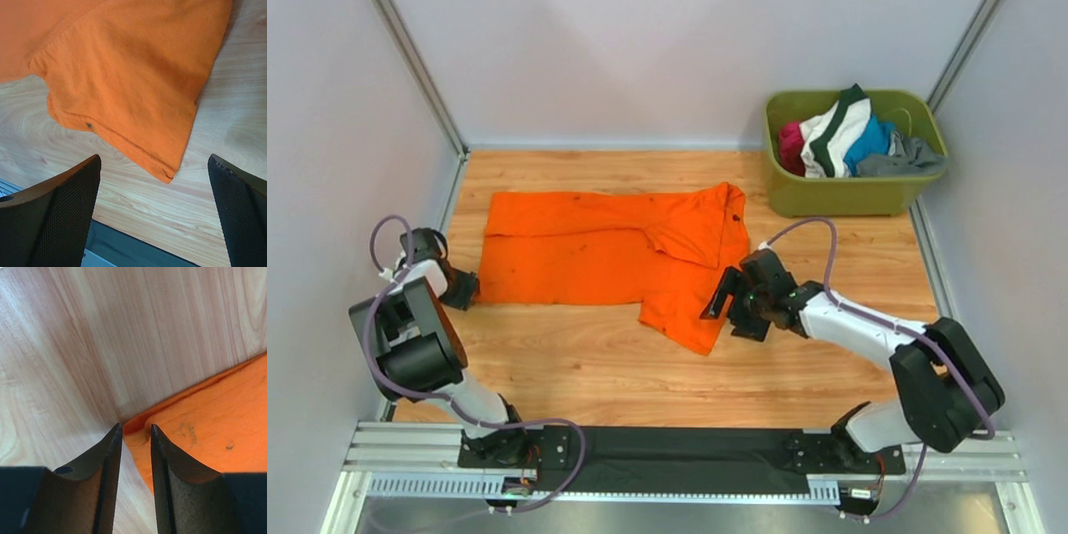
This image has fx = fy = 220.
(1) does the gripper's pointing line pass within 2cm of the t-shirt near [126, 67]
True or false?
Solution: False.
